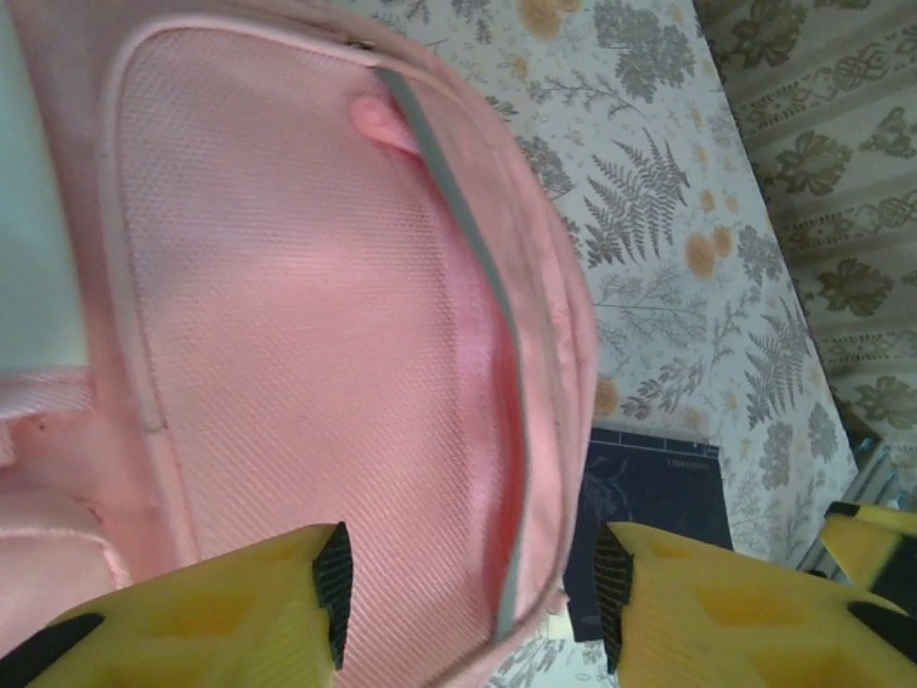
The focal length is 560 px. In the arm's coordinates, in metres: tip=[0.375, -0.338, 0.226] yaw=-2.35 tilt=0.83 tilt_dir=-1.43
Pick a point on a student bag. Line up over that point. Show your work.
Student bag: pixel (287, 287)
Spot straight below the gripper: (309, 505)
Offset right in the image ≈ -0.009 m
Offset up in the image ≈ 0.066 m
Image right, in the arm's axes = (cos(yaw), sin(yaw)) = (cos(-2.35), sin(-2.35)) = (-0.703, -0.711)
Image up, in the arm's axes = (-sin(yaw), cos(yaw)) = (0.711, -0.703)
Move = offset right × image right + offset up × image up = -0.009 × (-0.703, -0.711) + 0.066 × (0.711, -0.703) = (0.053, -0.040) m
New position = tip + move = (0.375, -0.338) + (0.053, -0.040) = (0.428, -0.378) m
Length of the move = √(0.053² + (-0.040)²) = 0.066 m
Lined up already (within 0.02 m)? 0.066 ≥ 0.02, so no
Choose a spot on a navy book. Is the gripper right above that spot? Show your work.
Navy book: pixel (652, 495)
Spot straight below the gripper: (309, 505)
Offset right in the image ≈ 0.280 m
Offset up in the image ≈ -0.020 m
Image right, in the arm's axes = (cos(yaw), sin(yaw)) = (cos(-2.35), sin(-2.35)) = (-0.703, -0.711)
Image up, in the arm's axes = (-sin(yaw), cos(yaw)) = (0.711, -0.703)
Move = offset right × image right + offset up × image up = 0.280 × (-0.703, -0.711) + (-0.020) × (0.711, -0.703) = (-0.211, -0.185) m
New position = tip + move = (0.375, -0.338) + (-0.211, -0.185) = (0.164, -0.523) m
Length of the move = √((-0.211)² + (-0.185)²) = 0.281 m
Lined up (within 0.02 m)? 0.281 ≥ 0.02, so no
